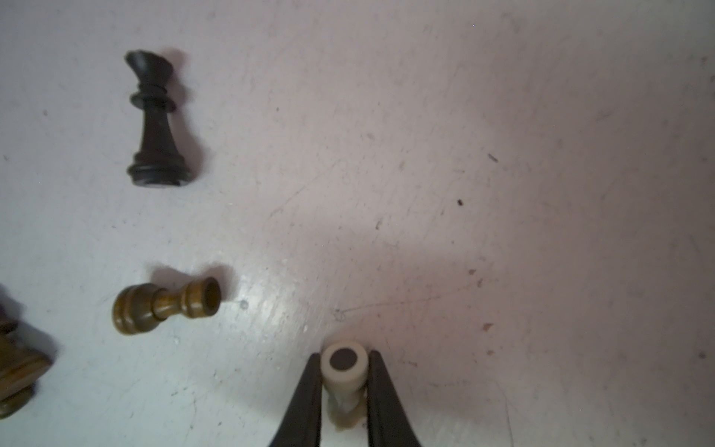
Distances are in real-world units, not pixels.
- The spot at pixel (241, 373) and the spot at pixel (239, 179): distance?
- 73 mm
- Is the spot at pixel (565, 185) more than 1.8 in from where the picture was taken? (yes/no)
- Yes
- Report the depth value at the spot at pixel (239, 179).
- 94 mm
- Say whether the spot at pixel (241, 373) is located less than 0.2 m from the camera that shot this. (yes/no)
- Yes
